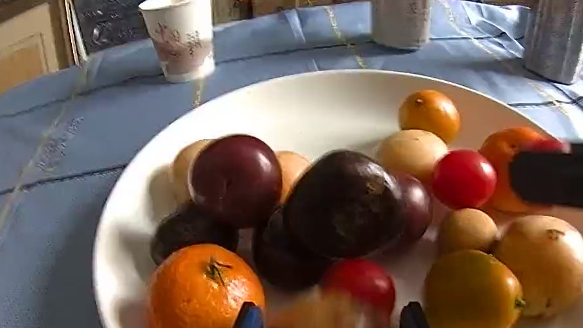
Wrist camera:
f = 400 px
If someone said the dark fruit at (235,176) is to the right of the red tomato at (462,178) in this photo, would they be wrong? yes
If your eyes travel down the frame, which of the round tan fruit at (548,254) or the red tomato at (462,178) is the final one they meet? the round tan fruit
Hauling the dark fruit at (235,176) over to the round tan fruit at (548,254), which side of the dark fruit at (235,176) is the leading side, left or right? right
From which side should air be blown at the round tan fruit at (548,254) to move it toward the photo's middle, right or left? right
